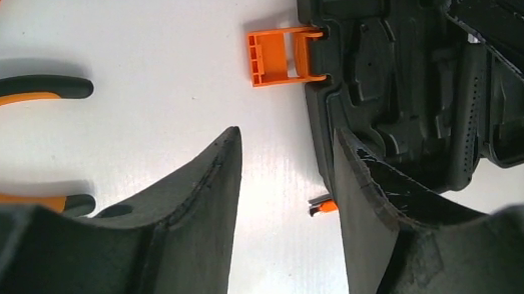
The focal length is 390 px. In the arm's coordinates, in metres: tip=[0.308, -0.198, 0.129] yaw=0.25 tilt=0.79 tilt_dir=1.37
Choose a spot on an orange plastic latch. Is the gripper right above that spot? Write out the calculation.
Orange plastic latch: at (280, 56)
Spot straight below the gripper: (215, 88)
Gap right in the image ≈ 0.043 m
Gap up in the image ≈ 0.020 m
Image right, in the arm's axes = (cos(yaw), sin(yaw)) = (cos(0.25), sin(0.25)) = (0.969, 0.247)
Image up, in the arm's axes = (-sin(yaw), cos(yaw)) = (-0.247, 0.969)
Move = gap right × image right + gap up × image up = 0.043 × (0.969, 0.247) + 0.020 × (-0.247, 0.969) = (0.037, 0.030) m
Goal = tip + move = (0.308, -0.198) + (0.037, 0.030) = (0.345, -0.168) m
Distance to move = √(0.037² + 0.030²) = 0.048 m
Lined up (within 0.02 m)? 0.048 ≥ 0.02, so no
